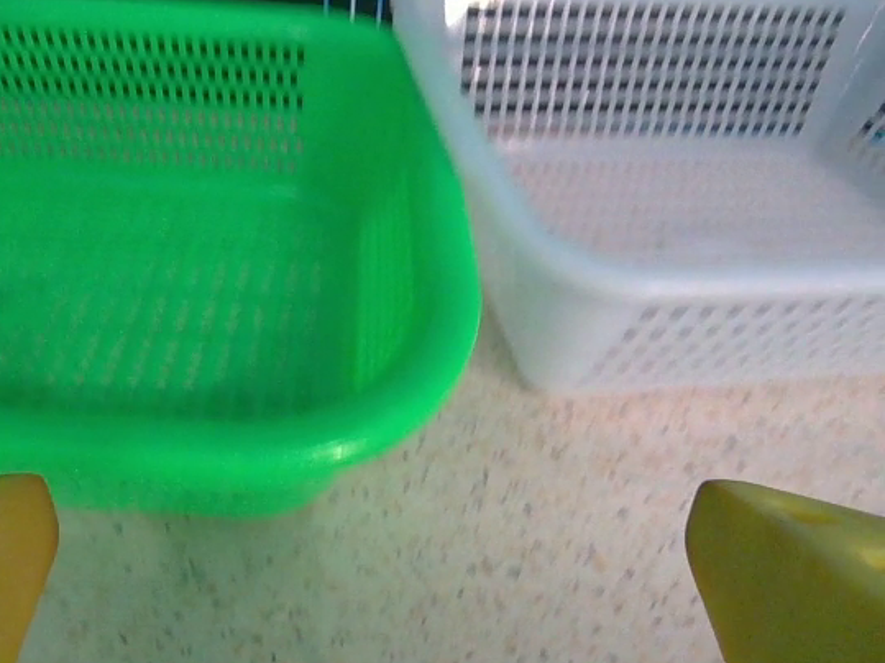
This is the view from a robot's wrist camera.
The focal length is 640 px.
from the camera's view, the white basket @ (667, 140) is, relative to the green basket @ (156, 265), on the right.
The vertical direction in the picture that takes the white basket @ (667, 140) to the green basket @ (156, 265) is down.
